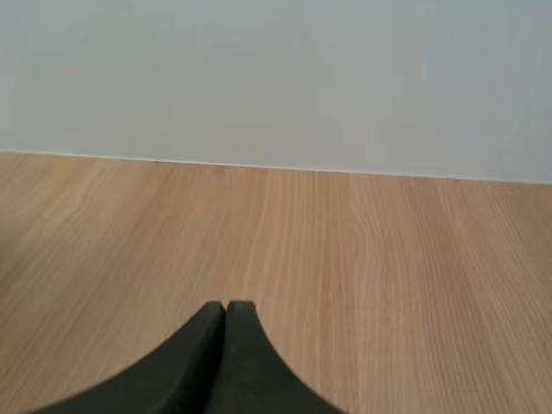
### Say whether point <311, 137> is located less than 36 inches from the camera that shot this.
yep

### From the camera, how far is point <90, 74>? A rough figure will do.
16 inches

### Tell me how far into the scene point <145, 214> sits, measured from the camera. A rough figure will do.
15 inches

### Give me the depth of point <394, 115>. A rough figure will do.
16 inches

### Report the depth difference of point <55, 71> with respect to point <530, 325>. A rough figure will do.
5 inches

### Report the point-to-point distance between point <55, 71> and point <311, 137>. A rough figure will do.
10 inches

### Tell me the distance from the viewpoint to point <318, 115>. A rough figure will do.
16 inches

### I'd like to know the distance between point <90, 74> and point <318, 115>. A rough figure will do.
9 inches

